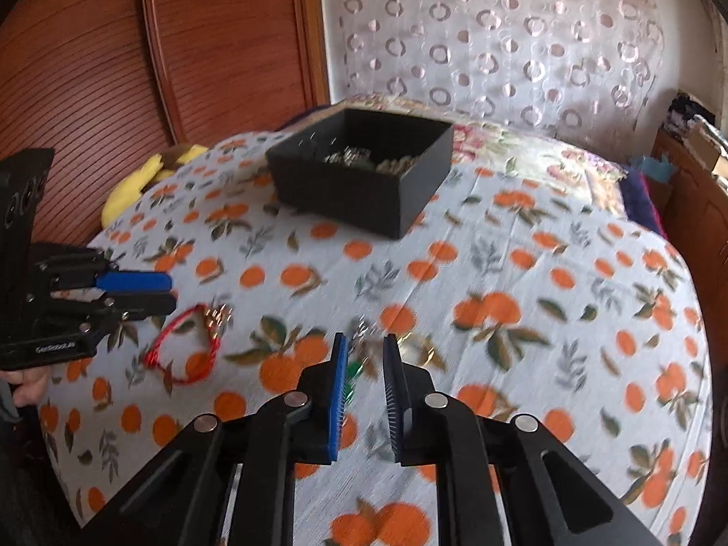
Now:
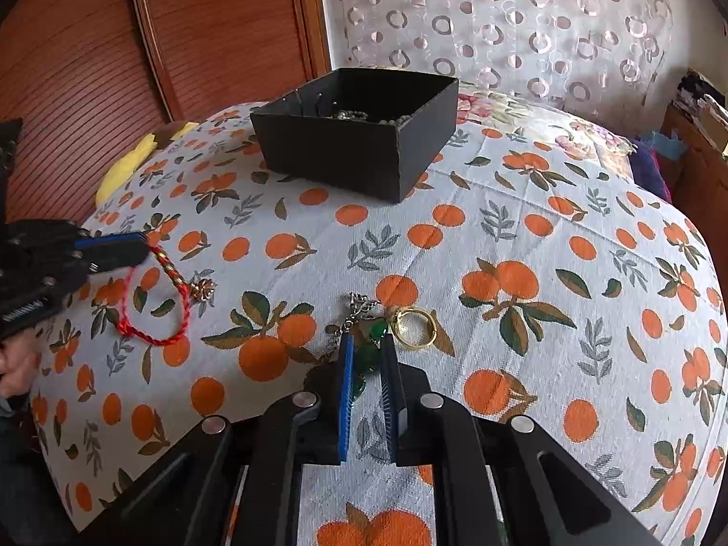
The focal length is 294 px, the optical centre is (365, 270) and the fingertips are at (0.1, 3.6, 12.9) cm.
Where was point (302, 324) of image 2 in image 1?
[316, 345]
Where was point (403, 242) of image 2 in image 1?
[403, 276]
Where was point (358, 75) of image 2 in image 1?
[363, 118]
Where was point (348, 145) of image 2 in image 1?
[355, 188]
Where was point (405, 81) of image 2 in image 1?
[406, 124]
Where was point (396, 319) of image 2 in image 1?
[397, 343]
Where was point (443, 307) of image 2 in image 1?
[437, 332]
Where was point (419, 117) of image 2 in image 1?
[418, 166]
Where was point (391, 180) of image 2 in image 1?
[393, 221]
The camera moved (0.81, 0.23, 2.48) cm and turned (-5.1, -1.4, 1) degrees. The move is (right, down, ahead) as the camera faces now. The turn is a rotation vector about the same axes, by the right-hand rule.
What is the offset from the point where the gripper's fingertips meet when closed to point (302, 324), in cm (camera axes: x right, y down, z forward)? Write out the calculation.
Match in image 1: (316, 345)
Lens distortion: small
With the camera's turn undone = (316, 345) rotated by (5.1, 1.4, -1) degrees = (325, 318)
Parallax in x = 325 - 302 = 23 px
Pixels from centre = 325 - 365 = -40 px
Depth = (focal length * move right - pixels from centre * move ahead) / parallax = (294 * 0.81 - (-40) * 2.48) / 23 = (238.14 - (-99.2)) / 23 = 337.34 / 23 = 14.7 cm
Right of the camera = (x - centre x) * depth / focal length = (302 - 365) * 14.7 / 294 = -3.1 cm
Down from the camera = (y - centre y) * depth / focal length = (324 - 270) * 14.7 / 294 = 2.7 cm
From the fingertips = (right, down, depth) - fingertips = (-3.1, 2.7, 14.7) - (0.1, 3.6, 12.9) = (-3.2, -0.9, 1.8) cm
Would closing now pinch that exact spot? no
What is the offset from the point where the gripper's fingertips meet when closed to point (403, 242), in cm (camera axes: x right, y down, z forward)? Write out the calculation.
Match in image 1: (403, 276)
Lens distortion: small
With the camera's turn undone = (403, 276) rotated by (5.1, 1.4, -1) degrees = (410, 249)
Parallax in x = 410 - 403 = 7 px, too small to triangulate
Estimated depth: about 17.0 cm
Right of the camera = (x - centre x) * depth / focal length = (403 - 365) * 17.0 / 294 = 2.2 cm
Down from the camera = (y - centre y) * depth / focal length = (242 - 270) * 17.0 / 294 = -1.6 cm
From the fingertips = (right, down, depth) - fingertips = (2.2, -1.6, 17.0) - (0.1, 3.6, 12.9) = (2.1, -5.2, 4.1) cm
Would closing now pinch that exact spot? no
